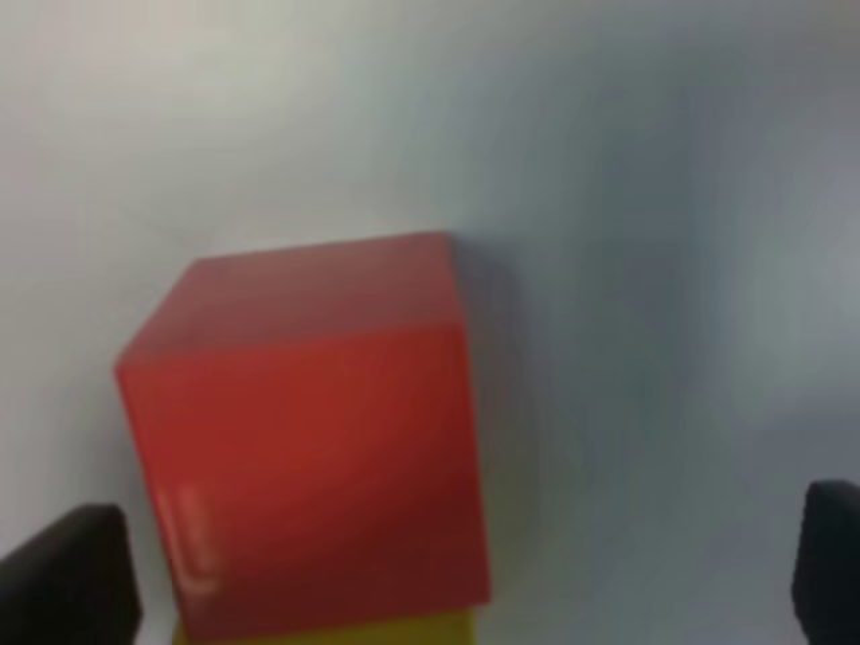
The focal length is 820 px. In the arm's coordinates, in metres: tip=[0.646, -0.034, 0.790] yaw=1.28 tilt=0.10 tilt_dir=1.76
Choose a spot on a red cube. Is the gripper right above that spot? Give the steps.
Red cube: pixel (315, 432)
Going straight down, the gripper lands at: (449, 527)
Error right in the picture ≈ -0.018 m
Error up in the picture ≈ 0.020 m
Picture right, in the arm's axes = (cos(yaw), sin(yaw)) = (cos(1.28), sin(1.28)) = (0.287, 0.958)
Picture up, in the arm's axes = (-sin(yaw), cos(yaw)) = (-0.958, 0.287)
Move = error right · picture right + error up · picture up = -0.018 · (0.287, 0.958) + 0.020 · (-0.958, 0.287) = (-0.024, -0.012) m
Goal = tip + move = (0.646, -0.034) + (-0.024, -0.012) = (0.622, -0.046) m
Distance to move = √((-0.024)² + (-0.012)²) = 0.027 m
Lined up (within 0.02 m)? 0.027 ≥ 0.02, so no
